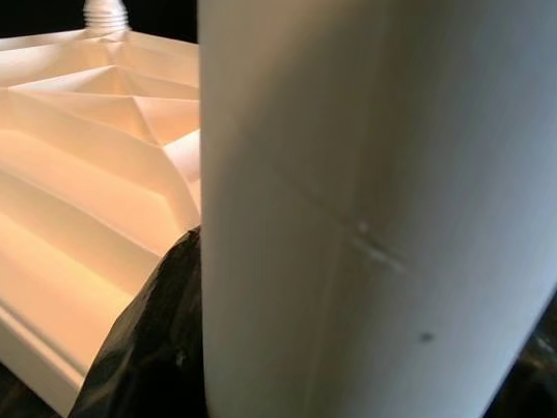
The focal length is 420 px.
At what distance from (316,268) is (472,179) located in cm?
2.2

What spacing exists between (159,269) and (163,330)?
1.4 centimetres

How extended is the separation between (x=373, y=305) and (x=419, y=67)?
0.099 ft

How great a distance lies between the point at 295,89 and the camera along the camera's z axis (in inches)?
1.96

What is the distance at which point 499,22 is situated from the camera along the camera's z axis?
4.2 centimetres

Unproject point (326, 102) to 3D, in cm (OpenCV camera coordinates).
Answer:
(0.6, -1.2, 4.8)

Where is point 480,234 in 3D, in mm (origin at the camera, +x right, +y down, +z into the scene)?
(25, 3, 51)

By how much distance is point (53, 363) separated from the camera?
12.9 cm

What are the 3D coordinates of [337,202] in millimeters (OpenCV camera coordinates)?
(7, -1, 52)

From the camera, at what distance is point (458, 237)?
0.168 ft

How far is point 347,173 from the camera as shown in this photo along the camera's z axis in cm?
5.0

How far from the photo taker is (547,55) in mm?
43

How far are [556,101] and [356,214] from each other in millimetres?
25

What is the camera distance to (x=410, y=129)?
1.81 inches

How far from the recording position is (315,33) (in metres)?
0.05

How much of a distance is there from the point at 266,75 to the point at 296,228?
20 millimetres

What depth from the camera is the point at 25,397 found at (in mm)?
140
